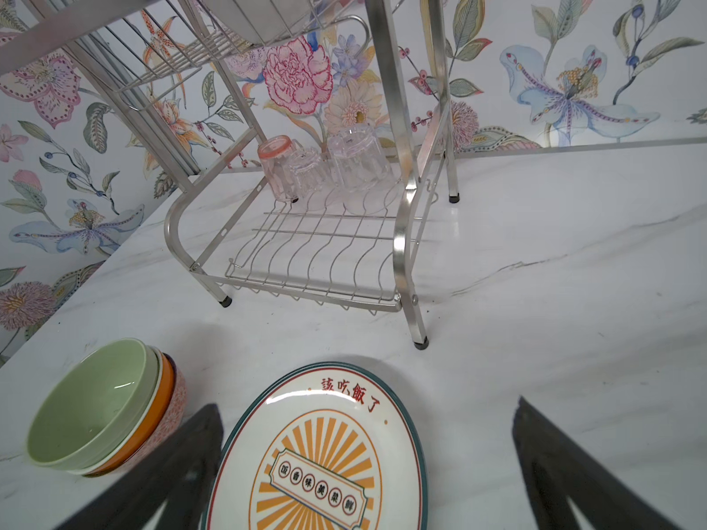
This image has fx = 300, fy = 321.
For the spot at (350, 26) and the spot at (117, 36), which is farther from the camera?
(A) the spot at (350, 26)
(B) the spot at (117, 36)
(B) the spot at (117, 36)

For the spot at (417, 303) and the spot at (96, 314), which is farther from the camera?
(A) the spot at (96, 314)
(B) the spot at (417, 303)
(A) the spot at (96, 314)

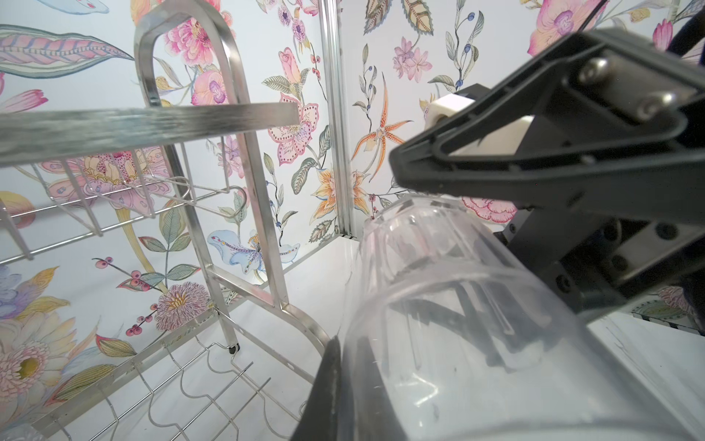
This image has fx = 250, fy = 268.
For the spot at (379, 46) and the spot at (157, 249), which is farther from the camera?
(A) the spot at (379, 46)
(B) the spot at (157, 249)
(A) the spot at (379, 46)

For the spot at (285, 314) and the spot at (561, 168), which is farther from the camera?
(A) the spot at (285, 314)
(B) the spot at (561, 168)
(A) the spot at (285, 314)

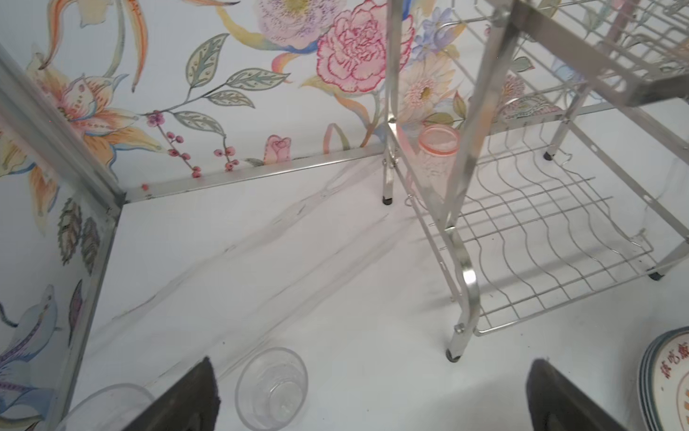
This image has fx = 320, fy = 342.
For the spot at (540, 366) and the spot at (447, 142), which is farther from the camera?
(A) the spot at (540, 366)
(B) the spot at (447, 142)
(B) the spot at (447, 142)

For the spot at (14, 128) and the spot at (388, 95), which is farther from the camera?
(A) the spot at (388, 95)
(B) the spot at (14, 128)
(B) the spot at (14, 128)

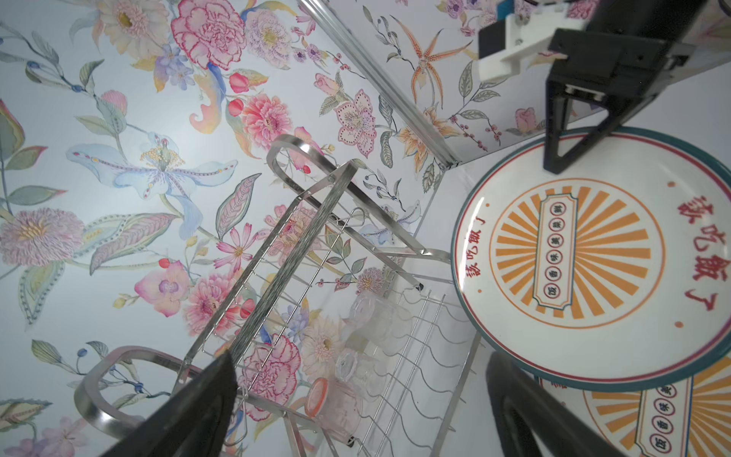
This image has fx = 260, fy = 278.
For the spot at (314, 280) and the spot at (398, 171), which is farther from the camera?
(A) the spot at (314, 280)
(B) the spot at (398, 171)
(B) the spot at (398, 171)

